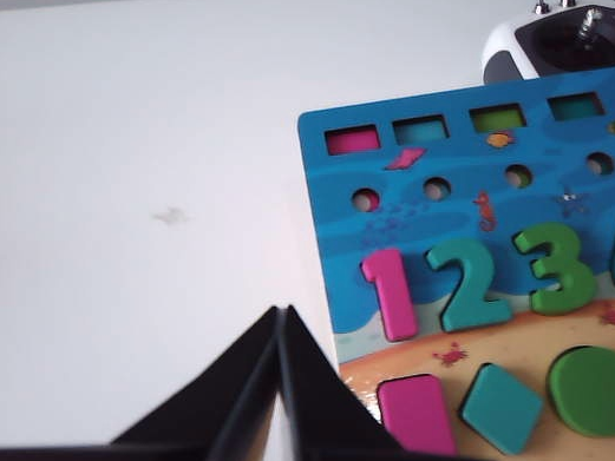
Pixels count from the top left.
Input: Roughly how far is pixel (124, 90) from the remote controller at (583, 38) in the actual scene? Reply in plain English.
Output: Around 12 in.
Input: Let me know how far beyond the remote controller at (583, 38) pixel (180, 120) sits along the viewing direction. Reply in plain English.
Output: Pixel (180, 120) is 2 in farther back.
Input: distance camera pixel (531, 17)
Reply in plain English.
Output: Depth: 13 in.
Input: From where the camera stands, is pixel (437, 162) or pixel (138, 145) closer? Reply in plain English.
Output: Pixel (437, 162) is closer to the camera.
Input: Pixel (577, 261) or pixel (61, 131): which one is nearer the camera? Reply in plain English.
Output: Going with pixel (577, 261).
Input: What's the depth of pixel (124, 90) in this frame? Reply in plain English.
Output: About 15 in.
